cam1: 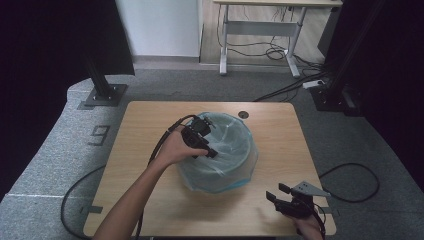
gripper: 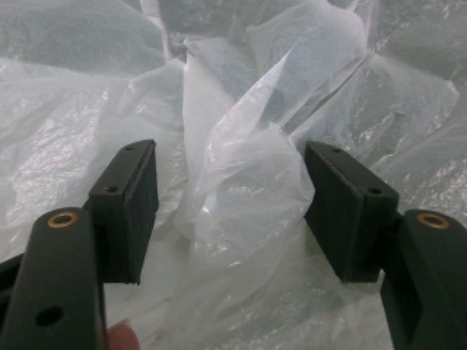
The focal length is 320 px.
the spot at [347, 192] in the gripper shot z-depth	3.4 inches.
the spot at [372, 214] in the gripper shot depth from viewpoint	3.2 inches.
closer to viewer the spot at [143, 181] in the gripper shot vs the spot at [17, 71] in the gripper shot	The spot at [143, 181] in the gripper shot.
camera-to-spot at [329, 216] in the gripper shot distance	3.9 inches.
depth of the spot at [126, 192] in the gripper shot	3.1 inches.
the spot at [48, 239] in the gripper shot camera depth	2.6 inches.
